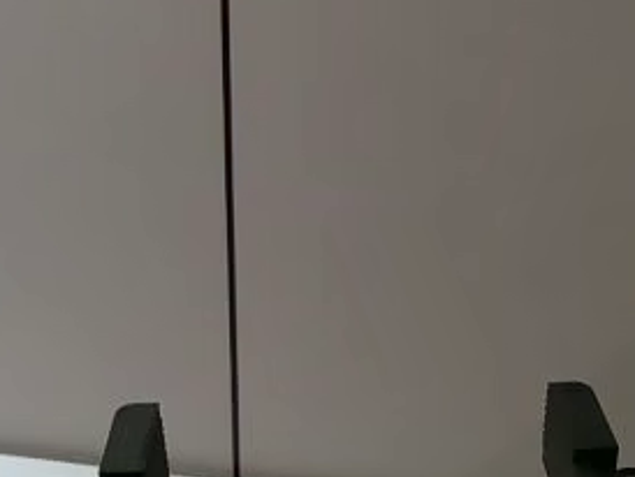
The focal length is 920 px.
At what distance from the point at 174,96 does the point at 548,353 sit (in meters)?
0.258

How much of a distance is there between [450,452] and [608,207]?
0.185 m

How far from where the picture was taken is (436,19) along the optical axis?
462 mm

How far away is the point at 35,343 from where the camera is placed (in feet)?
1.931

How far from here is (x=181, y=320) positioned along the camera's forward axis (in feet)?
1.848

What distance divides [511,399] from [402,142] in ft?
0.561

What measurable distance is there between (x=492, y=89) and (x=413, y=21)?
54 mm

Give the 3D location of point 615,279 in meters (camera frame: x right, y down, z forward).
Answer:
(0.164, 0.022, 0.502)

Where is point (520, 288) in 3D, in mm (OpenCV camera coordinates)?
(114, 28, 515)

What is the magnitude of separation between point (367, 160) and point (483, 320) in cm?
11.6

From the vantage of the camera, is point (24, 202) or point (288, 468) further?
point (288, 468)

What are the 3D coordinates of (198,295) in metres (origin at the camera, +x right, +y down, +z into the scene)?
(-0.072, 0.034, 0.554)

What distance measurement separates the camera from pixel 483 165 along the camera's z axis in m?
0.489

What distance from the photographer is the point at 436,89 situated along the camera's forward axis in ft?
1.564

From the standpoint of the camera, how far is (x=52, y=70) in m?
0.511

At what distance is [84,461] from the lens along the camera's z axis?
2.025 feet

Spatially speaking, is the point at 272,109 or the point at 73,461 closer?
the point at 272,109

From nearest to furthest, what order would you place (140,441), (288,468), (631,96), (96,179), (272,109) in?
(140,441) → (631,96) → (272,109) → (96,179) → (288,468)

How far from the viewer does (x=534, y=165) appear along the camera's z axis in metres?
0.484

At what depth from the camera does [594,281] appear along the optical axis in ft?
1.656

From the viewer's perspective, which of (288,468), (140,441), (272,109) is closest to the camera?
(140,441)

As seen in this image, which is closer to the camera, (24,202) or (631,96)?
(631,96)

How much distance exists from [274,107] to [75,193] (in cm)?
13.5
